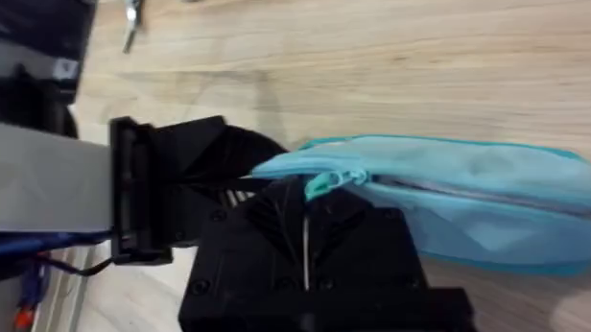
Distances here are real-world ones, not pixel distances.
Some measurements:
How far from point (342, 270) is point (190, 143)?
16.7 cm.

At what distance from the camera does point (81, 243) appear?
24.5 cm.

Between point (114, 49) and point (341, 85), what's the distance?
47.2 cm.

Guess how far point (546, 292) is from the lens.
22.0 cm.

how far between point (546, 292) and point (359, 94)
20.4 cm.

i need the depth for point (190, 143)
25.0 cm.

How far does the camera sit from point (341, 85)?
33.4 cm.

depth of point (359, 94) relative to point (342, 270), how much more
20.2 cm.

